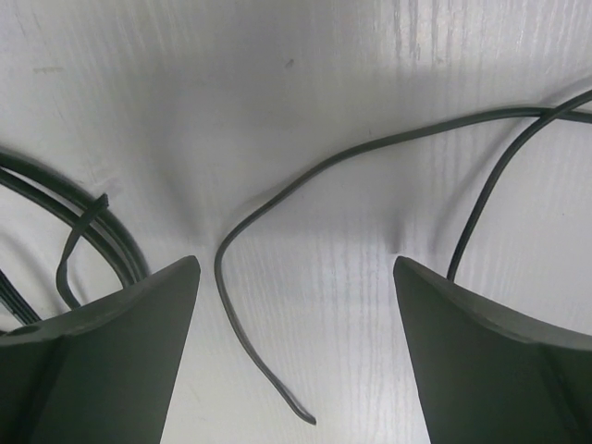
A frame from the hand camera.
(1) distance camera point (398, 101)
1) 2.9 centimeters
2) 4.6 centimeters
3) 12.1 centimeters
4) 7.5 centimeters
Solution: 3
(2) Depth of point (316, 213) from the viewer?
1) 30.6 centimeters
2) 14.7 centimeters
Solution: 2
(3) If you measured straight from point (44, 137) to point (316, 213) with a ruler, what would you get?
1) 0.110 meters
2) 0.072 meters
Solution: 1
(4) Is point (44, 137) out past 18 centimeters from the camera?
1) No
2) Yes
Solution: 1
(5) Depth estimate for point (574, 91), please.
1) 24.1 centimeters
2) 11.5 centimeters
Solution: 2
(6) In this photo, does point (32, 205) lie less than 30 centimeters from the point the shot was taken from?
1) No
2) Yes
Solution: 2
